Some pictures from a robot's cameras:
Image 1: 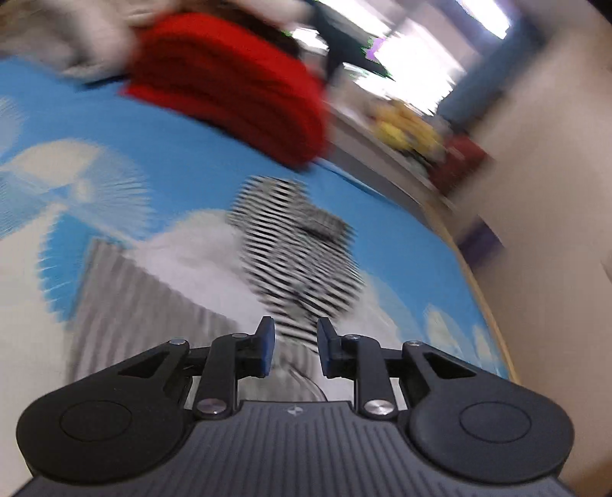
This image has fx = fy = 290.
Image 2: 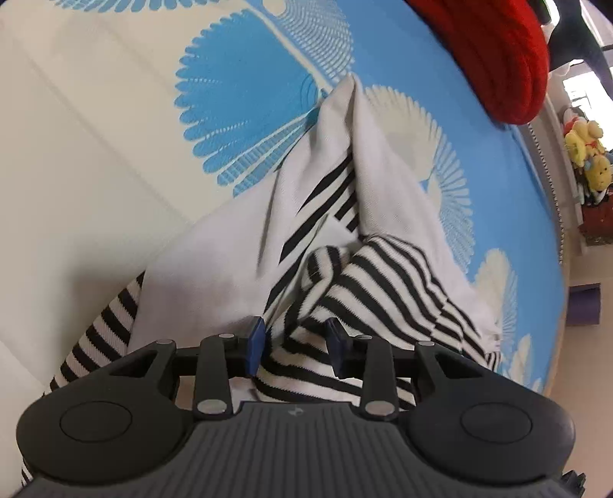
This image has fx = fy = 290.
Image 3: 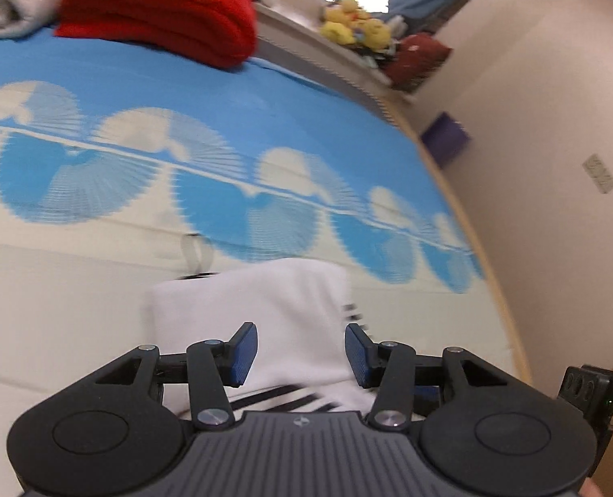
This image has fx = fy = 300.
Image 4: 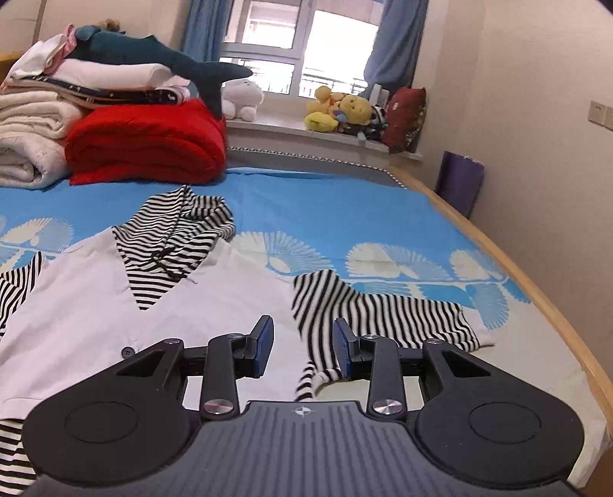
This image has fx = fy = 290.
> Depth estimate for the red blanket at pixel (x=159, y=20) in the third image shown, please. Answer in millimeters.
512 mm
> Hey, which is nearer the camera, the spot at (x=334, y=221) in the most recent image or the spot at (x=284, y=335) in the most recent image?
the spot at (x=284, y=335) in the most recent image
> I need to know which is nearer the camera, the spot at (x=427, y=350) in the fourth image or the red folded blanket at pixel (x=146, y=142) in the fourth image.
the spot at (x=427, y=350) in the fourth image
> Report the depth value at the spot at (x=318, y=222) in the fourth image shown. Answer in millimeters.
750 mm
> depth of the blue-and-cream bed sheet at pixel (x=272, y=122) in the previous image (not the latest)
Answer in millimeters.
669 mm
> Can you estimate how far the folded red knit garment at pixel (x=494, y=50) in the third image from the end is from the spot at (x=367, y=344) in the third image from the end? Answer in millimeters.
621 mm
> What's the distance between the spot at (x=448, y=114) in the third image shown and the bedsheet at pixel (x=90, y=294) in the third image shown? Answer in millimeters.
1519 mm
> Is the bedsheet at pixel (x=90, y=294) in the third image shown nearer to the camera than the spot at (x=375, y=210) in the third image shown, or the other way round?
the bedsheet at pixel (x=90, y=294) in the third image shown
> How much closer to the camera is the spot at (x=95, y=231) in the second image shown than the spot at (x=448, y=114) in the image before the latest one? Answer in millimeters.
1106 mm
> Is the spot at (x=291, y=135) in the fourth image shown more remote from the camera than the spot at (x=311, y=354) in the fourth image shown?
yes
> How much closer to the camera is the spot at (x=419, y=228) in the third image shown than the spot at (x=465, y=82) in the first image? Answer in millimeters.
687 mm
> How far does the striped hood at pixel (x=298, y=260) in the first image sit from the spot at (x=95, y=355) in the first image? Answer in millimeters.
367 mm
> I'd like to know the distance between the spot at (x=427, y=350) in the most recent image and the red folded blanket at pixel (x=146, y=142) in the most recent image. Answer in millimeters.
904 mm
